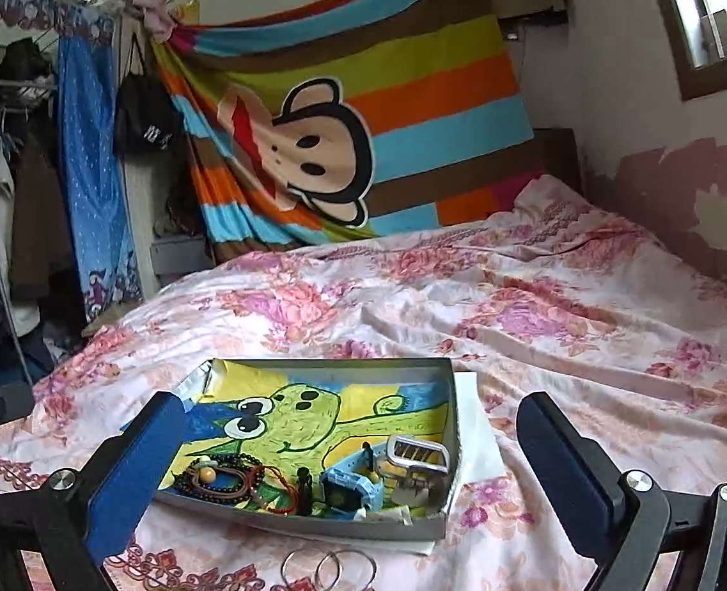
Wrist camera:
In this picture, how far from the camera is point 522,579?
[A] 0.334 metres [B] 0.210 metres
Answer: B
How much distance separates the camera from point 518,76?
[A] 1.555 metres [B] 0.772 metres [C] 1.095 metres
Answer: A
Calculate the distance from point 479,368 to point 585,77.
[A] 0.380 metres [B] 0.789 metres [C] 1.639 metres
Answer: C
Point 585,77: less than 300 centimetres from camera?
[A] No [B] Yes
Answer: B
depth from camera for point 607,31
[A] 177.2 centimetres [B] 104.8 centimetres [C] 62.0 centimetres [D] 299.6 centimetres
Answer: B
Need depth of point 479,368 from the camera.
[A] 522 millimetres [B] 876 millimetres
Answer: A
